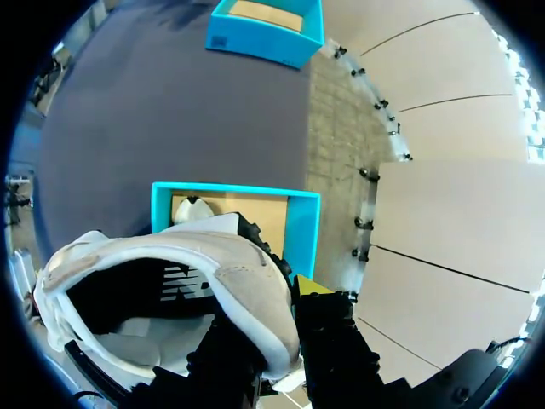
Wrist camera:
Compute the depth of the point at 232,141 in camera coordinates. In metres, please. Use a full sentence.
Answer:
From where the picture was taken, the point at 232,141 is about 0.4 metres away.
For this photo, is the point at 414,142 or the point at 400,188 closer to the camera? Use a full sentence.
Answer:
When the point at 414,142 and the point at 400,188 are compared by distance to the camera, the closer is the point at 400,188.
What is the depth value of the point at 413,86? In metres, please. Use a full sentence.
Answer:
In camera coordinates, the point at 413,86 has a depth of 1.2 metres.
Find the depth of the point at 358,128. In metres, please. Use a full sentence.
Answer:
The point at 358,128 has a depth from the camera of 1.6 metres.
